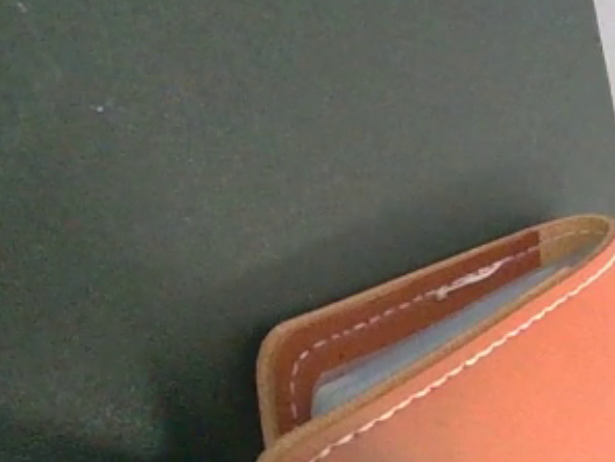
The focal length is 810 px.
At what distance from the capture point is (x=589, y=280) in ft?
0.361

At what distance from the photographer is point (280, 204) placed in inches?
3.87

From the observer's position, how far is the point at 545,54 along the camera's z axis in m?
0.135

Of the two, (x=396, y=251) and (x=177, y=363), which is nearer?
(x=177, y=363)

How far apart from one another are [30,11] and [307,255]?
0.042 metres

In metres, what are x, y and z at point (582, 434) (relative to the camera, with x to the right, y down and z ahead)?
(0.039, 0.029, 0.112)

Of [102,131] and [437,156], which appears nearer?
[102,131]

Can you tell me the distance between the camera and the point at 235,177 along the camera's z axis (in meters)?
0.094

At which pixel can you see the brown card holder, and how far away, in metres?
(491, 429), 0.099 metres

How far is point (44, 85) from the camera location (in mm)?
79

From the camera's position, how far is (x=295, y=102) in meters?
0.099

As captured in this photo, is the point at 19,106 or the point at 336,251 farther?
the point at 336,251

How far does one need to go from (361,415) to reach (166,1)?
0.158 ft

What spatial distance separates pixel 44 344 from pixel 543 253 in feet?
0.241

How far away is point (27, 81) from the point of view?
0.254 ft

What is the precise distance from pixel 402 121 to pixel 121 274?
4.7cm

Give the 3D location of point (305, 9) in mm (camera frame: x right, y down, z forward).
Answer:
(0, -26, 100)

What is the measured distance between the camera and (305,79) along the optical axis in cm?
10.0
